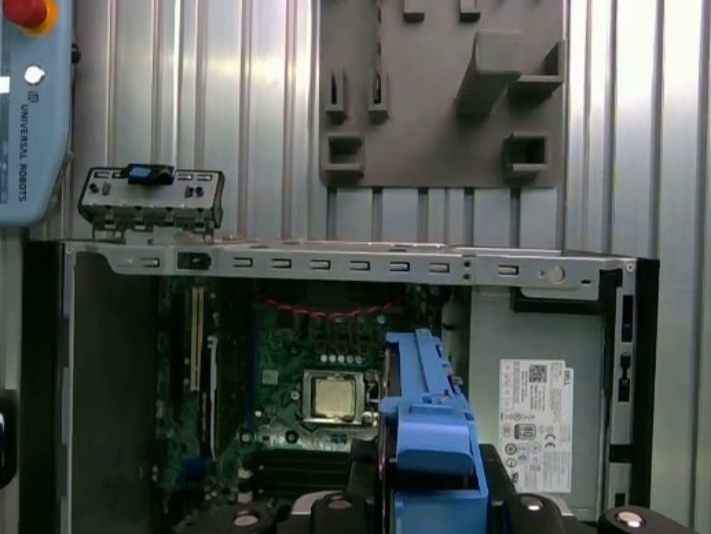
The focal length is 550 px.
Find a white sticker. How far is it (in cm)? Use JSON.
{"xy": [537, 409], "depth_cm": 31.4}
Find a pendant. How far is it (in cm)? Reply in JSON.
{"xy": [6, 58], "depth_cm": 44.2}
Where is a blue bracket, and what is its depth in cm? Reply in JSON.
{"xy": [431, 450], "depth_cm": 12.1}
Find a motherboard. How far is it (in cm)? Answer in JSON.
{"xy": [314, 380], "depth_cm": 45.6}
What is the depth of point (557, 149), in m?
0.463
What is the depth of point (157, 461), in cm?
46.2
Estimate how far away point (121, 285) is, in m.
0.385
